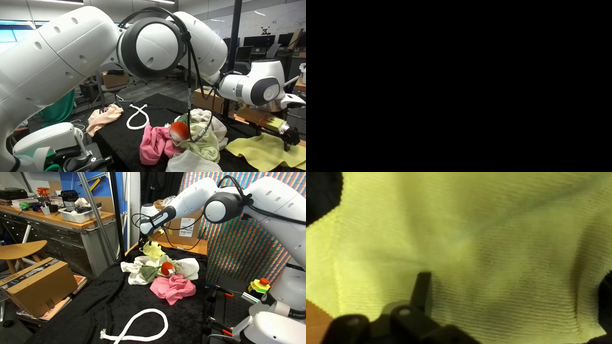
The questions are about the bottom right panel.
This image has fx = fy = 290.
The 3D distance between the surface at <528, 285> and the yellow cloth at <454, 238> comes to 45 mm.
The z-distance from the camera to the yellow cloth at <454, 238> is 150 mm.
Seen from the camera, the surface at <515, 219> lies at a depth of 145 mm.
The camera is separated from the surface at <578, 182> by 128 mm.
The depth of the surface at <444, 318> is 158 mm.
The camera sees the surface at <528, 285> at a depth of 151 mm.
